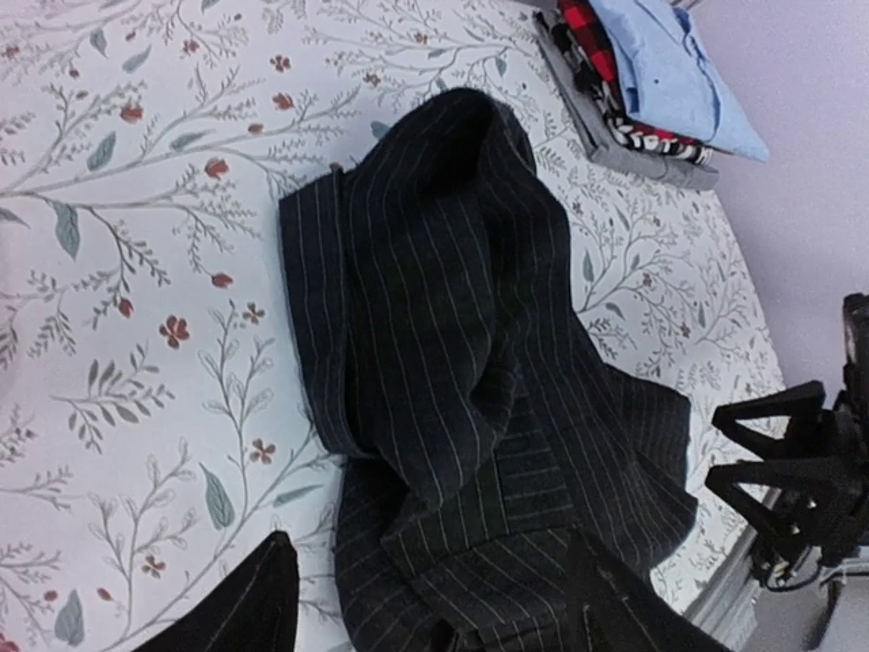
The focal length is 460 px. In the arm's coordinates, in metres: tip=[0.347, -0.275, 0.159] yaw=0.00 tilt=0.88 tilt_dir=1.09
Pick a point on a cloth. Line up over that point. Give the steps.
Cloth: pixel (417, 394)
Where the gripper would land: (287, 496)
Gap right in the image ~ 0.043 m
Gap up in the image ~ 0.052 m
Image right, in the arm's axes = (cos(yaw), sin(yaw)) = (cos(0.00), sin(0.00)) = (1.000, 0.000)
Image up, in the arm's axes = (-sin(yaw), cos(yaw)) = (0.000, 1.000)
Move = gap right * image right + gap up * image up = 0.043 * (1.000, 0.000) + 0.052 * (0.000, 1.000) = (0.043, 0.052) m
New position = tip + move = (0.347, -0.275) + (0.043, 0.052) = (0.390, -0.223) m
Distance to move = sqrt(0.043**2 + 0.052**2) = 0.067 m
Lined up already (within 0.02 m)? 0.067 >= 0.02, so no
